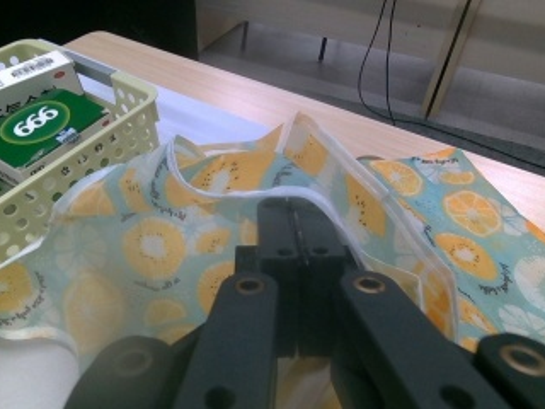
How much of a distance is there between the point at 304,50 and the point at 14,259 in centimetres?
185.3

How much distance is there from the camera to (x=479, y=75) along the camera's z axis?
1.68 metres

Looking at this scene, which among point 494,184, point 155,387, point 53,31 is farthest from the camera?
point 53,31

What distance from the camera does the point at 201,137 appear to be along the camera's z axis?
403 mm

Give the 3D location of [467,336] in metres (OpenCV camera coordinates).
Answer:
(0.123, 0.084, 0.239)

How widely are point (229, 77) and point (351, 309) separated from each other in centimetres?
49.3

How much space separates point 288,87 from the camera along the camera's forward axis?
166.2 cm

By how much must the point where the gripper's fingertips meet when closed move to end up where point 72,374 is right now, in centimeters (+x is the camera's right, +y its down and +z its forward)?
(-13.9, 10.8, 13.0)

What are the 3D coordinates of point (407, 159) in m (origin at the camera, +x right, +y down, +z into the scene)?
(0.131, -0.044, 0.366)

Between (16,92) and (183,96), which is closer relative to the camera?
(16,92)

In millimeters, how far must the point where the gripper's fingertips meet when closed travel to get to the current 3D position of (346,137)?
334

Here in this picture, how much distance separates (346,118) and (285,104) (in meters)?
0.08

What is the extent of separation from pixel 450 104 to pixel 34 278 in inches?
64.89

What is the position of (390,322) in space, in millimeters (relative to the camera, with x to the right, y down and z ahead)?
(19, 19, 61)

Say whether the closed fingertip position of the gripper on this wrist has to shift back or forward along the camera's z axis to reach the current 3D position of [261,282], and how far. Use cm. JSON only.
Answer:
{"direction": "back", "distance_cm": 4.2}

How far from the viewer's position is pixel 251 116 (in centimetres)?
45.3

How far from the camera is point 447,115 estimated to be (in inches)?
59.50

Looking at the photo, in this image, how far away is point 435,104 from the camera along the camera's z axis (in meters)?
1.46

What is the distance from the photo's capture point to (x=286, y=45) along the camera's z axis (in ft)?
6.30

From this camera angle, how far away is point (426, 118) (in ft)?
4.91

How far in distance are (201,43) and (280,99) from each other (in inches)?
63.51

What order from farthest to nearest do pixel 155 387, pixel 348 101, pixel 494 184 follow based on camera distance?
1. pixel 348 101
2. pixel 494 184
3. pixel 155 387

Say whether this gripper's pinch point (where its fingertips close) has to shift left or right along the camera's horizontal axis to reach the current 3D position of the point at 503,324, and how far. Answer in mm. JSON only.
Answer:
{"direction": "right", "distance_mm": 153}

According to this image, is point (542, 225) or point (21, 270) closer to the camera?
point (21, 270)

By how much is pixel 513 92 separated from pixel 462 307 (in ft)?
5.54

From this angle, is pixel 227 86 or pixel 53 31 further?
pixel 53 31

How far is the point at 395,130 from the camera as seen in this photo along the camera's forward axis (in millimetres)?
433
